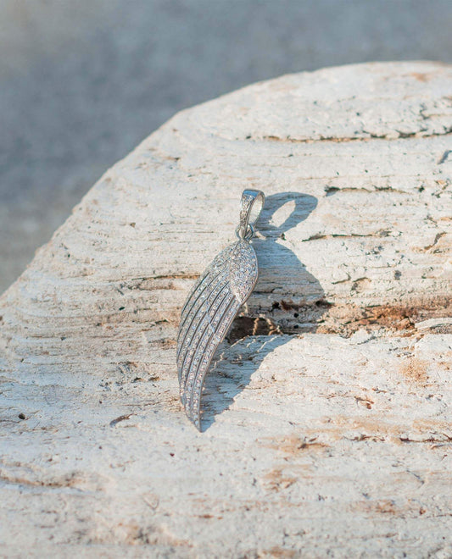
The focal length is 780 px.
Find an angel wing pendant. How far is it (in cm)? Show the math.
Location: (216, 305)
Opposite edges: (186, 412), (259, 191)
Apparent size = √((259 - 186)² + (412 - 191)²) = 233 px
Real size ≈ 3.7 cm
Distance from the camera = focal length × real size / apparent size = 780 × 3.7 / 233 = 12.4 cm
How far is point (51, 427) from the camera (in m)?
0.118
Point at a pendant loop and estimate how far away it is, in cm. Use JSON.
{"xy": [249, 213], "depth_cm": 12.9}
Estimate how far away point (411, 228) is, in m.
0.130
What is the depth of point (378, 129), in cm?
14.1
